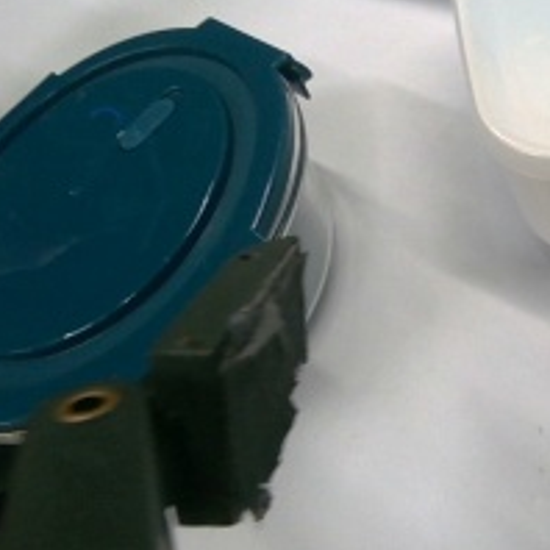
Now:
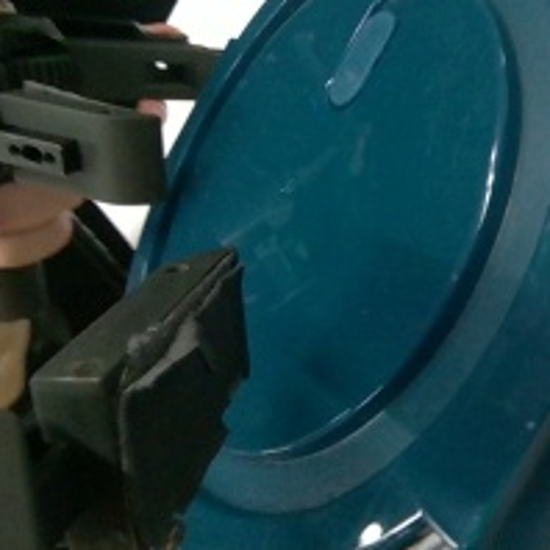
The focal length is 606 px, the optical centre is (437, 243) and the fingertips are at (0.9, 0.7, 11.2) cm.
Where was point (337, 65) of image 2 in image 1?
[128, 123]
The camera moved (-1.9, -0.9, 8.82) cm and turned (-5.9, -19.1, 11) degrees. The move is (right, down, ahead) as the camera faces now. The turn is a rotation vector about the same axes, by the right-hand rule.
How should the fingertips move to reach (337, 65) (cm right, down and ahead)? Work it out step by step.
Same point in image 1: (128, 123)
Lens distortion: small
Corrected for the turn = (128, 123) rotated by (5.9, 19.1, -11) degrees = (328, 111)
Disparity in y = 111 − 65 = 46 px
Pixels from centre = 111 − 243 = -132 px
Depth = (focal length × move down − pixels from centre × move ahead) / disparity = (606 × (-0.9) − (-132) × 8.82) / 46 = (-545.4 − (-1164.24)) / 46 = 618.84 / 46 = 13.5 cm
Right of the camera = (x − centre x) × depth / focal length = (337 − 437) × 13.5 / 606 = -2.2 cm
Down from the camera = (y − centre y) × depth / focal length = (65 − 243) × 13.5 / 606 = -4.0 cm
From the fingertips = (right, down, depth) − fingertips = (-2.2, -4.0, 13.5) − (0.9, 0.7, 11.2) = (-3.1, -4.7, 2.3) cm
Would closing now pinch that exact spot? no
